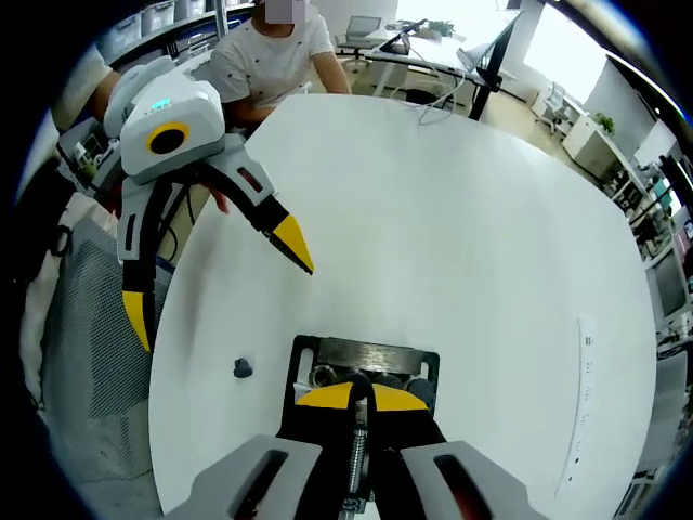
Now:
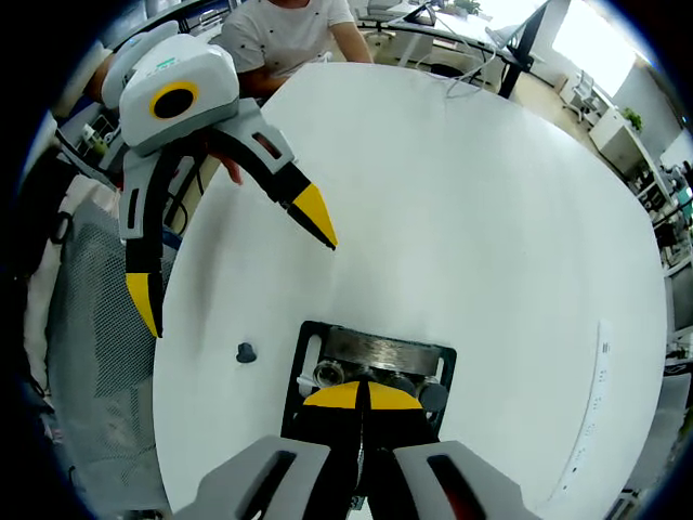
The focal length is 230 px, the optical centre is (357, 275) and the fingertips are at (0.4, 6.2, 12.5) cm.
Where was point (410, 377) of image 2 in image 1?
[398, 376]
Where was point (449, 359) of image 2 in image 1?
[433, 361]
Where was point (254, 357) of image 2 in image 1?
[250, 372]
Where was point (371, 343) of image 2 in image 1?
[360, 349]
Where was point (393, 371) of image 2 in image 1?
[381, 371]
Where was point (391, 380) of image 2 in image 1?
[380, 379]
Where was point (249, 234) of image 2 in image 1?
[238, 259]
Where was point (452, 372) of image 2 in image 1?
[437, 372]
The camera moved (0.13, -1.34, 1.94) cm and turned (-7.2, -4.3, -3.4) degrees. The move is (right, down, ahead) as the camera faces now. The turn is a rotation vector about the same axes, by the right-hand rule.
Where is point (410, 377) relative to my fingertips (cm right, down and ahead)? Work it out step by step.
Same point in image 1: (398, 376)
Lens distortion: small
Without the rotation = (398, 376) rotated by (7.2, 4.3, 3.4) degrees = (409, 347)
Shift in y = 347 - 377 = -30 px
Pixels from centre = 347 - 275 = 72 px
Depth = (focal length * move down - pixels from centre * move ahead) / shift = (230 * (-1.34) - 72 * 1.94) / (-30) = (-308.2 - 139.68) / (-30) = -447.88 / (-30) = 14.9 cm
Right of the camera: about 3.8 cm
Down from the camera: about 7.3 cm
From the fingertips = (right, down, depth) - fingertips = (3.8, 7.3, 14.9) - (0.4, 6.2, 12.5) = (3.4, 1.1, 2.4) cm
Would closing now pinch that exact spot? no
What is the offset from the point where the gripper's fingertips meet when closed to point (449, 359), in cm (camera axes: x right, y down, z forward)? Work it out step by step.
Same point in image 1: (433, 361)
Lens distortion: small
Without the rotation = (433, 361) rotated by (7.2, 4.3, 3.4) degrees = (445, 336)
Shift in y = 336 - 359 = -23 px
Pixels from centre = 336 - 275 = 61 px
Depth = (focal length * move down - pixels from centre * move ahead) / shift = (230 * (-1.34) - 61 * 1.94) / (-23) = (-308.2 - 118.34) / (-23) = -426.54 / (-23) = 18.5 cm
Right of the camera: about 8.3 cm
Down from the camera: about 7.5 cm
From the fingertips = (right, down, depth) - fingertips = (8.3, 7.5, 18.5) - (0.4, 6.2, 12.5) = (7.9, 1.3, 6.0) cm
Would closing now pinch that exact spot? no
